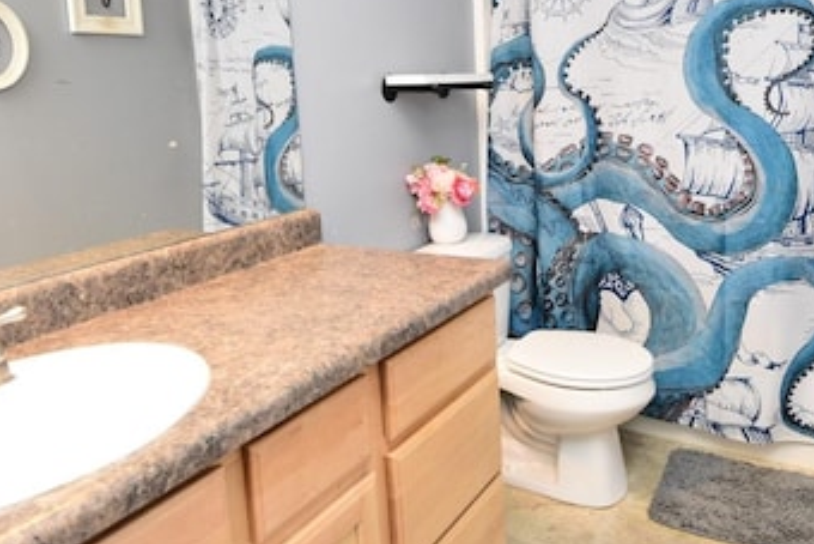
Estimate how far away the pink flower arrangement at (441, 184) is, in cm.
211.1
